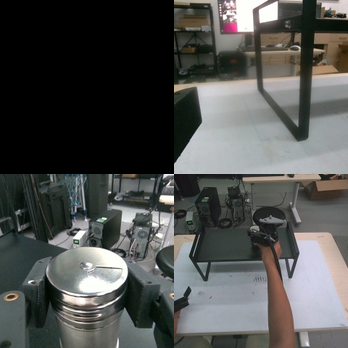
What is the true 3D distance from pixel 79,215 to pixel 54,224 in feet? Leave out the unit.
2.1

distance from camera to pixel 114,251 in feet? Leave out the unit.
5.6

What's the distance from my viewpoint to pixel 140,194 in feet? Leave out the unit.
8.8

Estimate the camera's range to pixel 54,224. Answer in feet. Leave out the unit.
6.3

Is the steel shaker at 86,283 more distant from the camera than 0.16 feet? Yes or no?
yes

